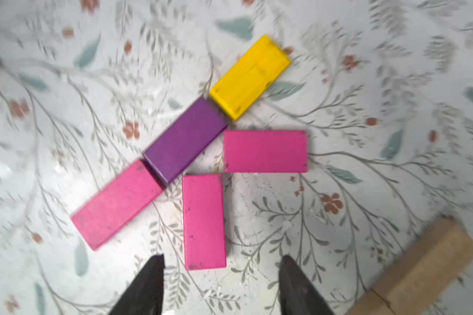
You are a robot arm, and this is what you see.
1. Trimming the picture strip by strip from its top, does the magenta block at (x=201, y=187) survive longer than the yellow block at (x=255, y=71)?
yes
2. Starting a slow downward pan at the top of the picture, which would a viewer see before the other: the magenta block at (x=201, y=187) or the yellow block at (x=255, y=71)?
the yellow block
